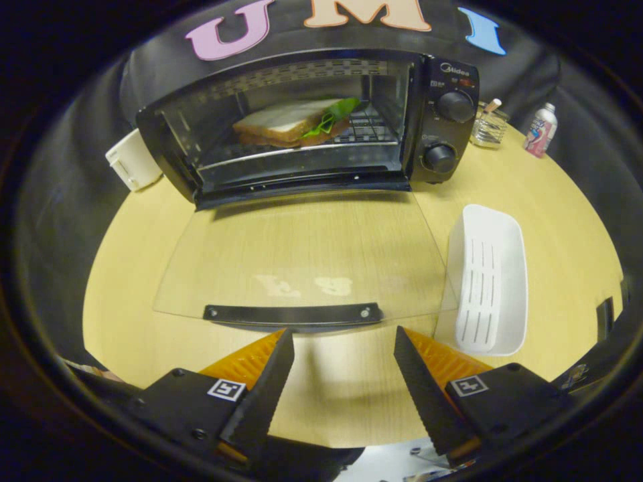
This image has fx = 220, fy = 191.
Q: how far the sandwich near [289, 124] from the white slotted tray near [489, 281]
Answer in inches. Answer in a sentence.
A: That's roughly 10.9 inches.
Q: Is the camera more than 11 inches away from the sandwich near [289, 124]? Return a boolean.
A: false
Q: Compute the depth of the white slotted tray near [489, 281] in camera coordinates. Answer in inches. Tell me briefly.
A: 6.6 inches or so.
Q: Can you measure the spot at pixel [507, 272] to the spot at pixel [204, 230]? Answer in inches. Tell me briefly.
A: approx 14.4 inches
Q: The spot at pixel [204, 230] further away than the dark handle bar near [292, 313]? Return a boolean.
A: true
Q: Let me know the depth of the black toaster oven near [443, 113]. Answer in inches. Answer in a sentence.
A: I'd say 5.6 inches.
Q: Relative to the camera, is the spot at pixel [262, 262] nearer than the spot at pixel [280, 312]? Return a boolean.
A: false
